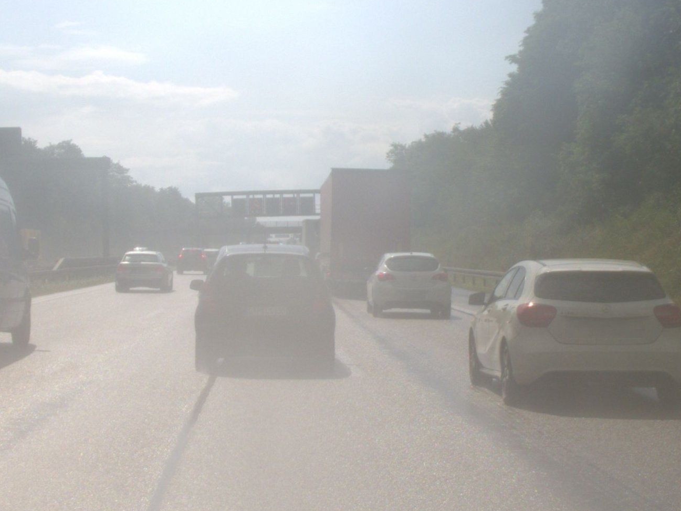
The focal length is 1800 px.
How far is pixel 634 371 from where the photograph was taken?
1646 cm

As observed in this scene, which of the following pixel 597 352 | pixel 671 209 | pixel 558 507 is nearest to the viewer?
pixel 558 507

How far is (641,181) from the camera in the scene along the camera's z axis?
246ft

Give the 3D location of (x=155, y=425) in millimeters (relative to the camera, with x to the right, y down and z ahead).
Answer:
(-1582, 1441, 15346)

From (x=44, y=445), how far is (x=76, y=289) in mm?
49703

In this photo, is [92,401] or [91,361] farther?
[91,361]

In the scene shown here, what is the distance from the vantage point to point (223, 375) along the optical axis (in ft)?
68.6

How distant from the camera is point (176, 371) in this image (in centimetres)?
2202

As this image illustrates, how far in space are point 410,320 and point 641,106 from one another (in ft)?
129

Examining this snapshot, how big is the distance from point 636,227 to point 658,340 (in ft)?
178

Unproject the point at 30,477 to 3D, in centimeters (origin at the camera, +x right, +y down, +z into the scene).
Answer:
(-206, 146, 1189)

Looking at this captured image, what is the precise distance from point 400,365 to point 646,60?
5491 centimetres

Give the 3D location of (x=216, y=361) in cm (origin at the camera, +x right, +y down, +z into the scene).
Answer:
(-148, 126, 2146)

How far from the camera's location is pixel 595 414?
16742 millimetres

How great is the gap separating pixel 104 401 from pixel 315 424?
3.16m

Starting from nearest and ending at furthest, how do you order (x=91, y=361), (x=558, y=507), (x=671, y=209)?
(x=558, y=507) → (x=91, y=361) → (x=671, y=209)

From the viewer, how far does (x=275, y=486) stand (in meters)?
11.4

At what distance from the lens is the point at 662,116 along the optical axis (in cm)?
6550

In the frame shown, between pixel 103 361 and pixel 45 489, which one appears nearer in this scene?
pixel 45 489

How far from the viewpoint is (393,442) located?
14.2 meters

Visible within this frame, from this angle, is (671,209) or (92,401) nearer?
(92,401)

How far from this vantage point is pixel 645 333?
16.6 meters

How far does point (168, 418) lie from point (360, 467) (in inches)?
152
